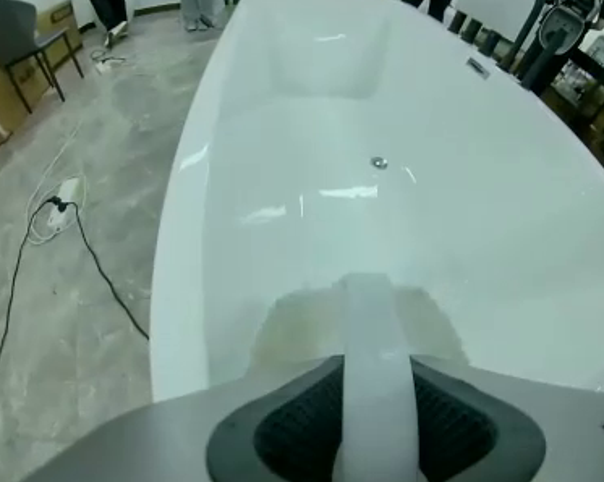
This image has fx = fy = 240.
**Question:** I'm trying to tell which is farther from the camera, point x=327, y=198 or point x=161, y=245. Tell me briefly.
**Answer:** In this photo, of point x=327, y=198 and point x=161, y=245, the more distant one is point x=327, y=198.

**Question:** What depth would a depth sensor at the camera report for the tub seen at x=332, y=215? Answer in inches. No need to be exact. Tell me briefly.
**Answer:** Relative to the camera, the tub seen at x=332, y=215 sits at a depth of 27 inches.

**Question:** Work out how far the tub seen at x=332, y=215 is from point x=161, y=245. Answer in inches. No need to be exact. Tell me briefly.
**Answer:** The segment joining the tub seen at x=332, y=215 and point x=161, y=245 has a length of 22 inches.

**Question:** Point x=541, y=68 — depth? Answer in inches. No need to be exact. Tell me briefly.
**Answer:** Relative to the camera, point x=541, y=68 sits at a depth of 13 inches.

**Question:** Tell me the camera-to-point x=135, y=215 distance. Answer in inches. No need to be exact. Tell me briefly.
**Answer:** From the viewpoint of this photo, point x=135, y=215 is 31 inches away.

